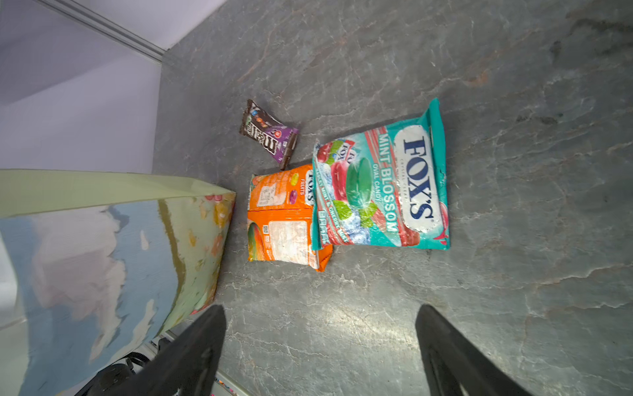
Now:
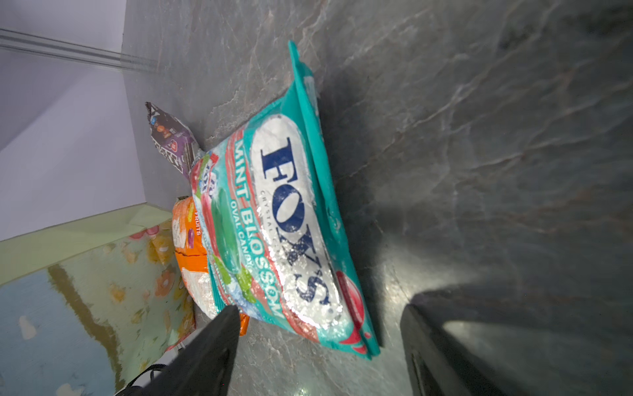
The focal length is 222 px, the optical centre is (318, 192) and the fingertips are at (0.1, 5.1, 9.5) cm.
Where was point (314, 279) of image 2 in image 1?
[424, 205]
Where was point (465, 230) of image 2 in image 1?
[499, 183]
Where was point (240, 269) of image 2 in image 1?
[367, 204]
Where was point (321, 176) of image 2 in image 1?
[438, 156]
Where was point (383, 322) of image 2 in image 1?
[453, 232]
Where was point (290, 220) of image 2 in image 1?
[417, 174]
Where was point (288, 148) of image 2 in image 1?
[423, 140]
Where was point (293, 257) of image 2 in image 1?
[413, 194]
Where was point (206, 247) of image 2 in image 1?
[324, 198]
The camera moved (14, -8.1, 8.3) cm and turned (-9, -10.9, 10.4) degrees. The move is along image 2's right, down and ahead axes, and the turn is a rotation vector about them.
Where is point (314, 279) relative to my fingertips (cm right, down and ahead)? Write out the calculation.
Same point in image 1: (424, 205)
Lens distortion: small
With the camera's turn undone = (424, 205) rotated by (9, 10.9, -10.4) degrees = (481, 143)
Shift in x = 481 - 314 = 167 px
Pixels from centre = 481 - 318 = 163 px
Depth = (focal length * move right - pixels from centre * move ahead) / shift = (222 * 14 - 163 * 8.3) / 167 = (3108 - 1352.9) / 167 = 1755.1 / 167 = 10.5 cm
Right of the camera: about -0.2 cm
Down from the camera: about 3.8 cm
Offset = (right, down, depth) - fingertips = (-0.2, 3.8, 10.5) - (0.1, 5.1, 9.5) = (-0.3, -1.3, 1.0) cm
Between the fingers? maybe
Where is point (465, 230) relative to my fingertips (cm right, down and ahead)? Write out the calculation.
Same point in image 1: (499, 183)
Lens distortion: small
With the camera's turn undone = (499, 183) rotated by (9, 10.9, -10.4) degrees = (582, 96)
Shift in y = 96 - 230 = -134 px
Pixels from centre = 96 - 192 = -96 px
Depth = (focal length * move down - pixels from centre * move ahead) / shift = (222 * (-8.1) - (-96) * 8.3) / (-134) = (-1798.2 - (-796.8)) / (-134) = -1001.4 / (-134) = 7.5 cm
Right of the camera = (x - centre x) * depth / focal length = (465 - 318) * 7.5 / 222 = 5.0 cm
Down from the camera = (y - centre y) * depth / focal length = (230 - 192) * 7.5 / 222 = 1.3 cm
Offset = (right, down, depth) - fingertips = (5.0, 1.3, 7.5) - (0.1, 5.1, 9.5) = (4.9, -3.8, -2.0) cm
Between the fingers? no
